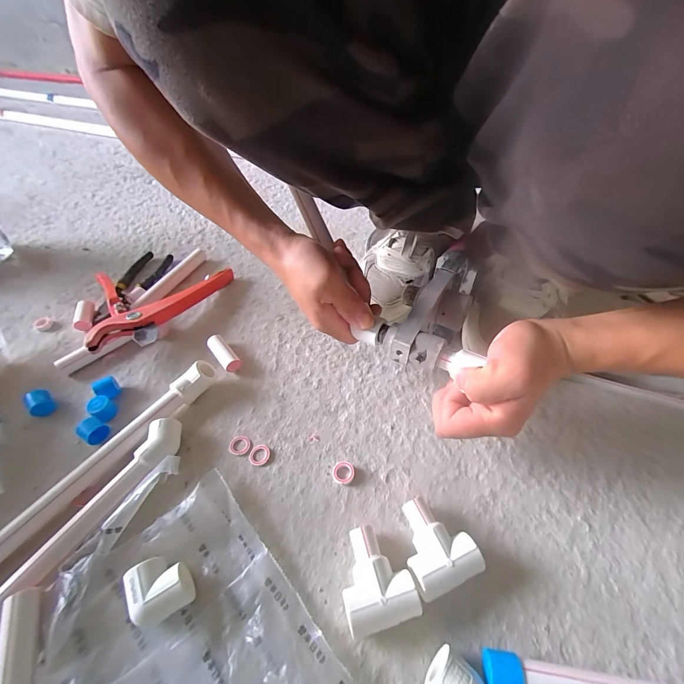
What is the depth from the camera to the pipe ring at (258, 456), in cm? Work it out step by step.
Edge pixels: (248, 455), (271, 455)
Real size across the view ≈ 2.4 cm
Size in the image = 271 − 248 = 23 px
Focal length ≈ 340 px
Depth = focal length × real size ÷ size in the image = 340 × 2.4 ÷ 23 = 35.5 cm
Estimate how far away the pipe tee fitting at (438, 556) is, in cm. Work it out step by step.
Edge pixels: (410, 499), (457, 587)
Real size across the view ≈ 8.2 cm
Size in the image = √((457 − 410)² + (587 − 499)²) = 100 px
Depth = focal length × real size ÷ size in the image = 340 × 8.2 ÷ 100 = 27.9 cm
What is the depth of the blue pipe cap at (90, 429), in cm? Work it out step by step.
Edge pixels: (78, 423), (106, 439)
Real size across the view ≈ 3.3 cm
Size in the image = √((106 − 78)² + (439 − 423)²) = 32 px
Depth = focal length × real size ÷ size in the image = 340 × 3.3 ÷ 32 = 35.1 cm
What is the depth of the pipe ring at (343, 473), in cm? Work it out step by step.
Edge pixels: (344, 461), (344, 485)
Real size across the view ≈ 2.4 cm
Size in the image = 485 − 461 = 24 px
Depth = focal length × real size ÷ size in the image = 340 × 2.4 ÷ 24 = 34.0 cm
